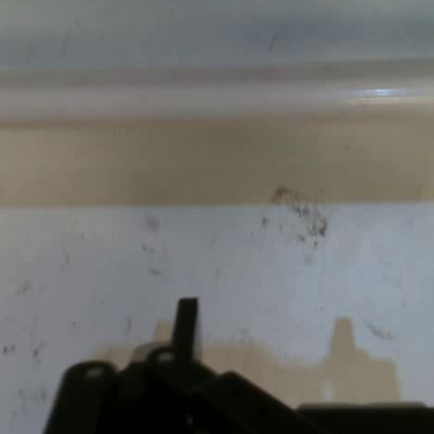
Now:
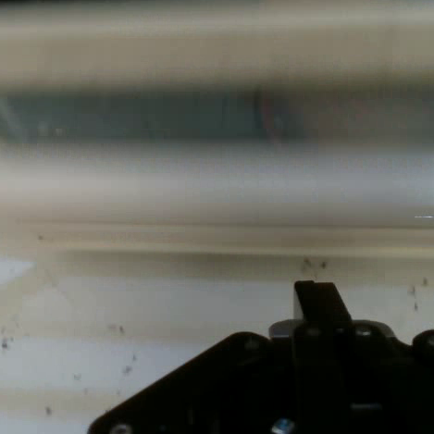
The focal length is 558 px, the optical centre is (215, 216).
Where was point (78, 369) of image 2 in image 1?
out of view
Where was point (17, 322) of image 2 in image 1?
out of view
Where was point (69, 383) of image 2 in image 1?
out of view
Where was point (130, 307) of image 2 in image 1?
out of view
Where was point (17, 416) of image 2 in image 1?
out of view
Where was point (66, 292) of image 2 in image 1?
out of view
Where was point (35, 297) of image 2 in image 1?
out of view
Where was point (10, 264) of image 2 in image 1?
out of view
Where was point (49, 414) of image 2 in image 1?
out of view
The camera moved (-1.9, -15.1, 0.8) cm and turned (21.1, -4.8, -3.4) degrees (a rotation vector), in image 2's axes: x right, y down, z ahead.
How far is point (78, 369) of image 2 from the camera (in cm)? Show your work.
Same point in image 1: out of view, so can't triangulate
Depth by eye: about 38.3 cm
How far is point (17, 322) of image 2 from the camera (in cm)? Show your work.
Same point in image 1: out of view, so can't triangulate
Depth by eye: about 40.9 cm
